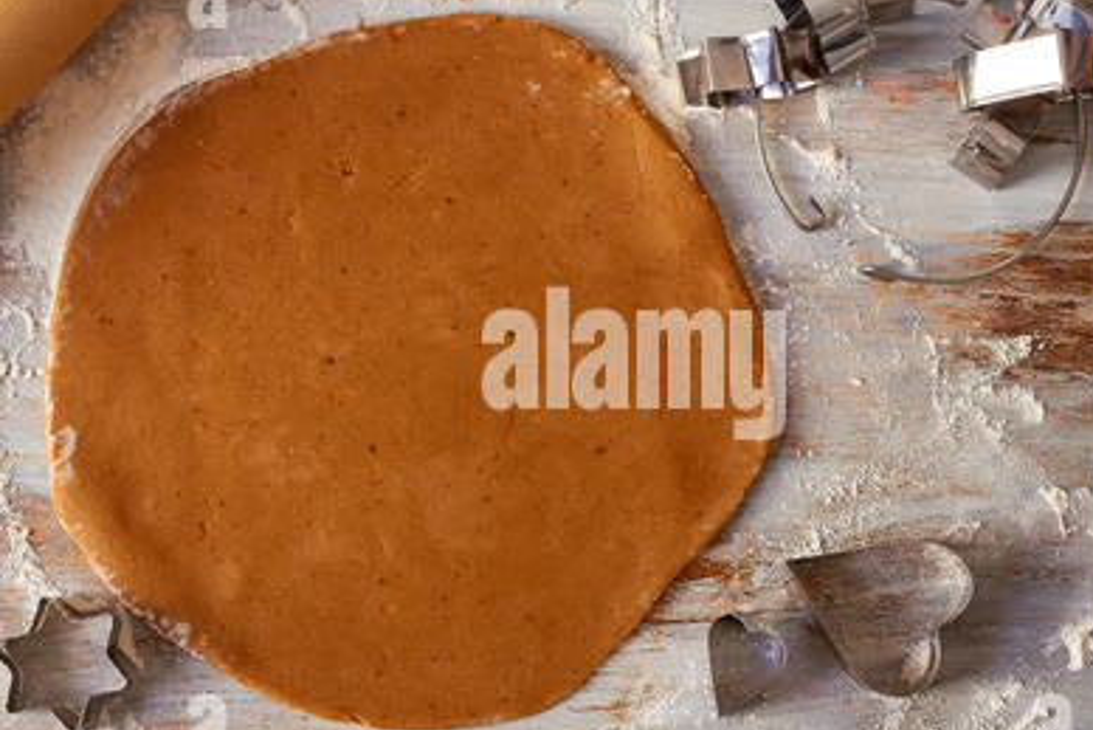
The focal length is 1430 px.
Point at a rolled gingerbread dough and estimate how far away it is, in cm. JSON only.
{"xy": [370, 370], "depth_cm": 52.1}
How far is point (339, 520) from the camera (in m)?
0.522
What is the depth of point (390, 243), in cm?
52.1
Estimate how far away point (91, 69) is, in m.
0.529
